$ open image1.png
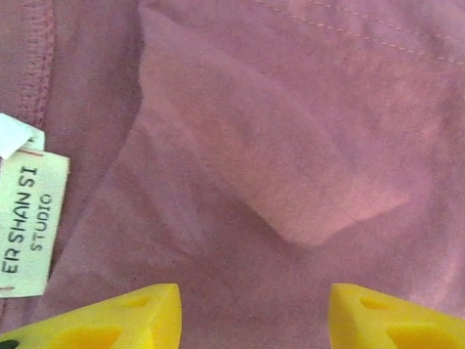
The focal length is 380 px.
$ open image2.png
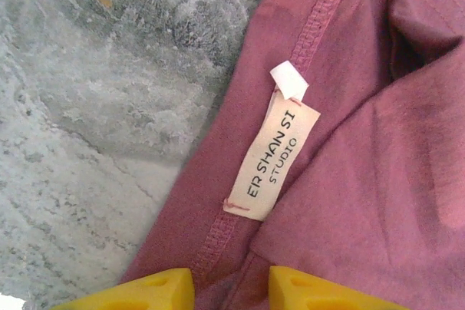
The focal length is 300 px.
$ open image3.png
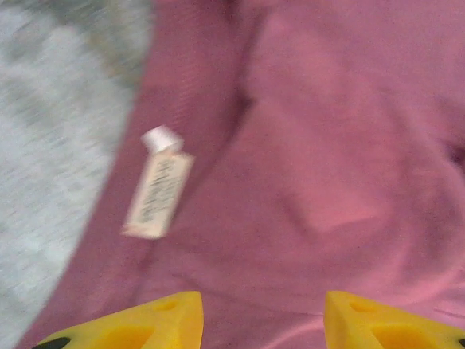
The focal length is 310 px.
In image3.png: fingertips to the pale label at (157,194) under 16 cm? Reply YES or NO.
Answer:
YES
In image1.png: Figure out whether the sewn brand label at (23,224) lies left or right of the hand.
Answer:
left
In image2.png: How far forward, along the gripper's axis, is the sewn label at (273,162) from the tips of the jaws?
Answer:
approx. 1.8 cm
